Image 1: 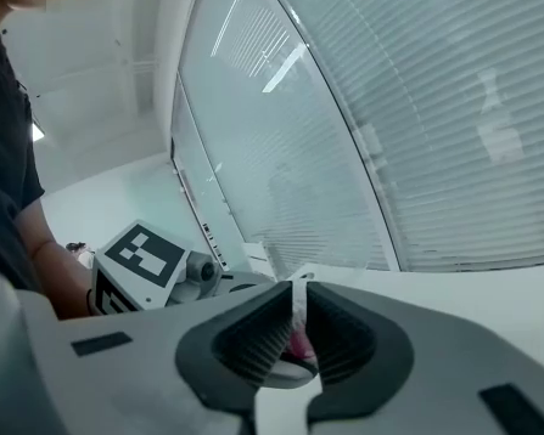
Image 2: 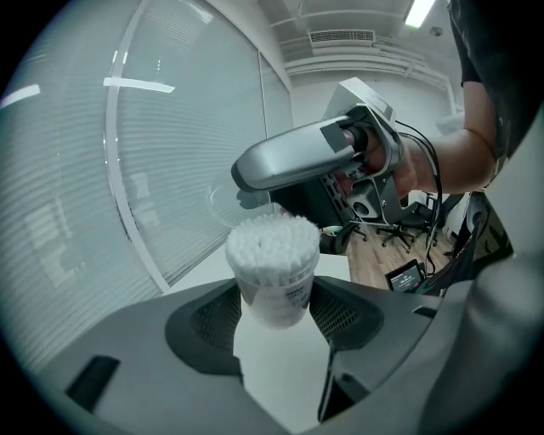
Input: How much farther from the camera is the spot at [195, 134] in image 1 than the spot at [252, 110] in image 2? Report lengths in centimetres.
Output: 50.6
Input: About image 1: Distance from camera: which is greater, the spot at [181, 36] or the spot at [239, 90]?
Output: spot at [181, 36]
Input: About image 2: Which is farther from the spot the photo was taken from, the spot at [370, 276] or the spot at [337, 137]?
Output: spot at [370, 276]
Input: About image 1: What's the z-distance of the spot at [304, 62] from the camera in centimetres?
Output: 37.4
